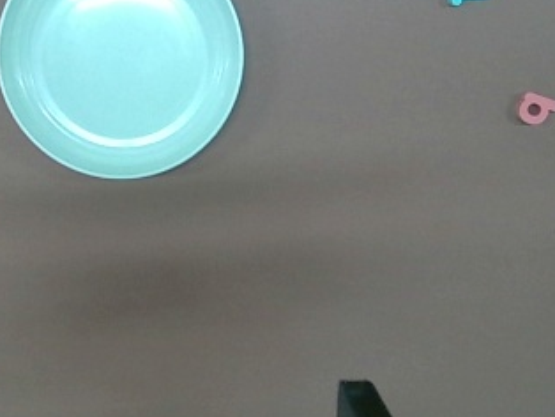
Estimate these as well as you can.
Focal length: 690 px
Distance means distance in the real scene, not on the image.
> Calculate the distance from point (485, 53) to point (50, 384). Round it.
48cm.
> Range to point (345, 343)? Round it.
64cm.
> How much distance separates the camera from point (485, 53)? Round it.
59cm.
